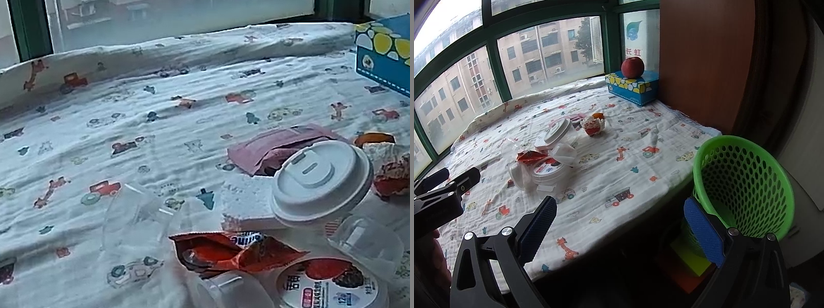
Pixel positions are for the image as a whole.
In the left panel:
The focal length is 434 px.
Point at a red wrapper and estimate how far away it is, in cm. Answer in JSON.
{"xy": [234, 251], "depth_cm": 30.4}
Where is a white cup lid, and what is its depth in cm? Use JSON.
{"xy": [323, 174], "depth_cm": 34.6}
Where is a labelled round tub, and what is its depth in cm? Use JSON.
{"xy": [333, 298], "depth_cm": 29.2}
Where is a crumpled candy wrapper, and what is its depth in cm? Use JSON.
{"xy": [396, 167], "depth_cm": 39.3}
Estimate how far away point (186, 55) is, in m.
0.68
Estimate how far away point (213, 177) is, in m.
0.46
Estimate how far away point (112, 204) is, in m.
0.42
